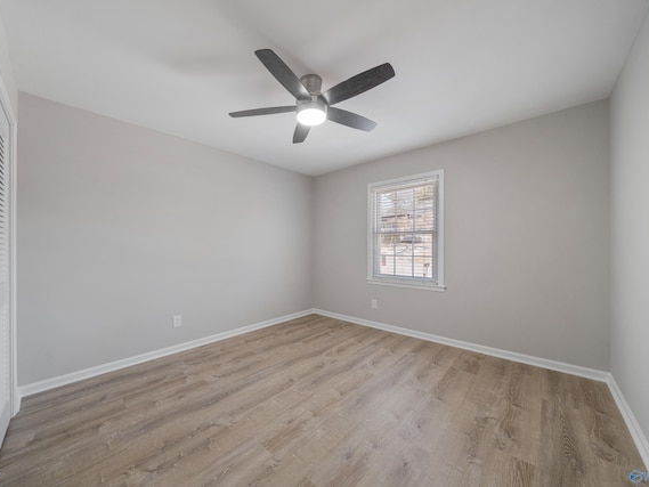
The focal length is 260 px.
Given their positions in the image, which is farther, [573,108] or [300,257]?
[300,257]

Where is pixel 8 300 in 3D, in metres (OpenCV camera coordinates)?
(-2.29, 0.41, 1.76)

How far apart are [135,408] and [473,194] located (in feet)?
13.0

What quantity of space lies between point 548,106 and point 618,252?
1455mm

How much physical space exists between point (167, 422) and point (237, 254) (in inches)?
85.7

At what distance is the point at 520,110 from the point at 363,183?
2.06 meters

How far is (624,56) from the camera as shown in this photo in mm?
1948

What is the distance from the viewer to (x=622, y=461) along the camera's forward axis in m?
1.61

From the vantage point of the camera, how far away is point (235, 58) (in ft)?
6.00

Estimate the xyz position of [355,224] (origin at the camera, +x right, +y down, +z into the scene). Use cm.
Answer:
(49, -32, 433)

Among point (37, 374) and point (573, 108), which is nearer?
point (37, 374)

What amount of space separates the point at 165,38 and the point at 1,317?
84.1 inches

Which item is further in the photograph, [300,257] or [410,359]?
[300,257]

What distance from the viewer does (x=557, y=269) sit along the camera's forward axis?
2723mm

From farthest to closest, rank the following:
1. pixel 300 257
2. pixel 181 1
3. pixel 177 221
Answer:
pixel 300 257, pixel 177 221, pixel 181 1

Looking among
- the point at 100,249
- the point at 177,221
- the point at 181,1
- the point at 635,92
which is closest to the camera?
the point at 181,1

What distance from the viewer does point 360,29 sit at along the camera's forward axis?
162 cm

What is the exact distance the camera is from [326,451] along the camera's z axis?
161cm

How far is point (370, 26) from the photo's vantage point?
5.27ft

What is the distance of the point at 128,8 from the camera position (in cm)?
141

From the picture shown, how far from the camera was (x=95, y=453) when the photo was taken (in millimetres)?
1516

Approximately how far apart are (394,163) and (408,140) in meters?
0.54

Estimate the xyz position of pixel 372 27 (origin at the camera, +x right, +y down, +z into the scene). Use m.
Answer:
(0.29, -1.32, 1.61)
